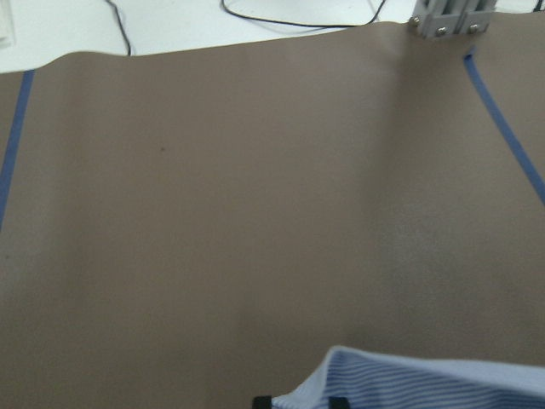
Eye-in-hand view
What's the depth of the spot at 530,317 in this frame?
24.4 cm.
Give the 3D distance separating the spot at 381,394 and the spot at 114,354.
15.2 cm.
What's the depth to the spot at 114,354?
23.4 cm.
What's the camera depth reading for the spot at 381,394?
19.6 cm.
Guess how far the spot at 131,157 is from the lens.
31.1 cm.
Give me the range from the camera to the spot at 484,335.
23.9 cm.
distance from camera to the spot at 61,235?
27.6 cm.
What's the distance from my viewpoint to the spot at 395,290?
25.4 cm.
